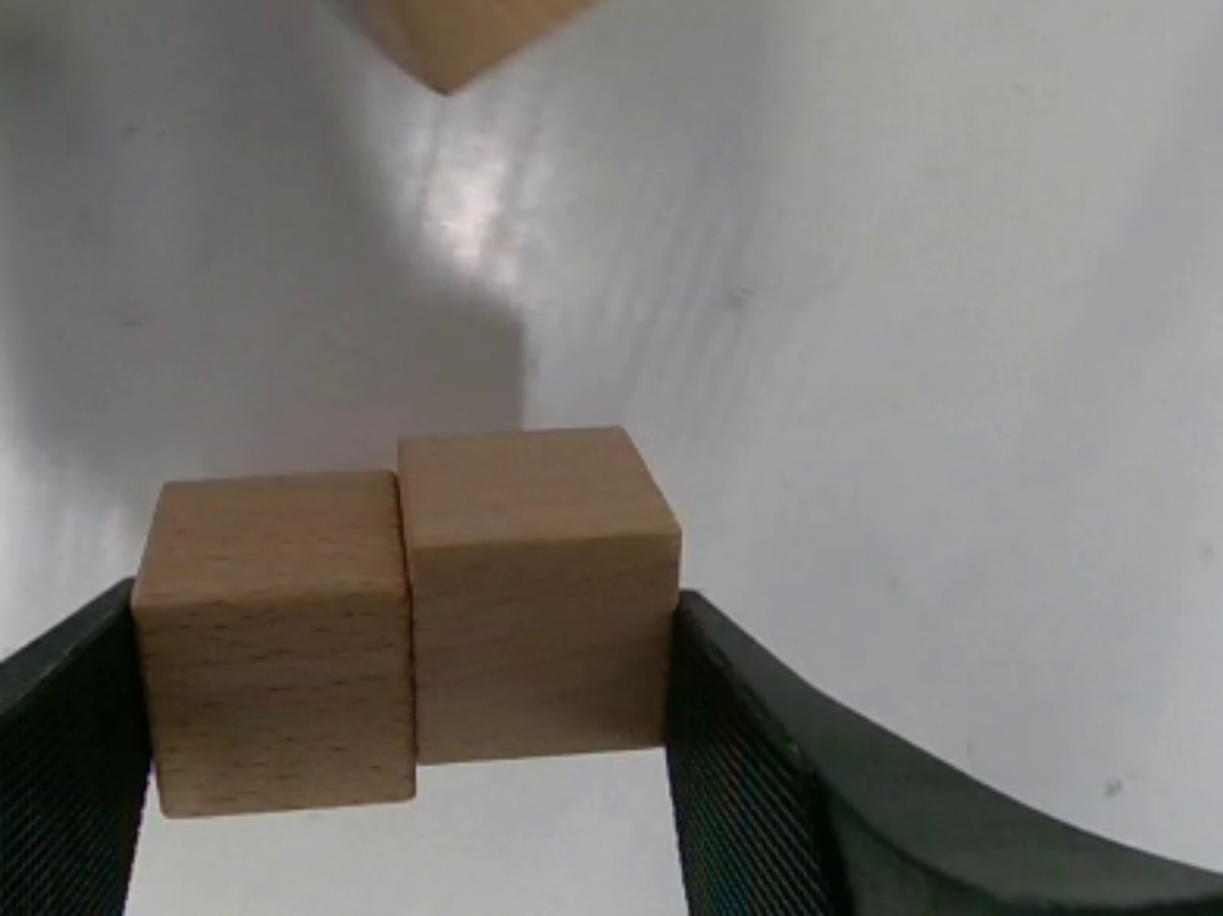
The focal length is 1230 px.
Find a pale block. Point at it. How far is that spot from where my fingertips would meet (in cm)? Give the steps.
Where the fingertips would meet: at (412, 613), depth ≈ 14.9 cm
Pale block: at (539, 536), depth ≈ 13.2 cm
Forward = object depth − fingertip depth = 13.2 − 14.9 = -1.7 cm
Right of the fingertips ≈ 1.4 cm
Down from the fingertips ≈ -1.0 cm
Total distance = √(forward² + right² + down²) = √((-1.7)² + 1.4² + (-1.0)²) = 2.4 cm
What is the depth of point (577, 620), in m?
0.137
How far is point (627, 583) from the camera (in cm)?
13.5
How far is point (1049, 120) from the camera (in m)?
0.184
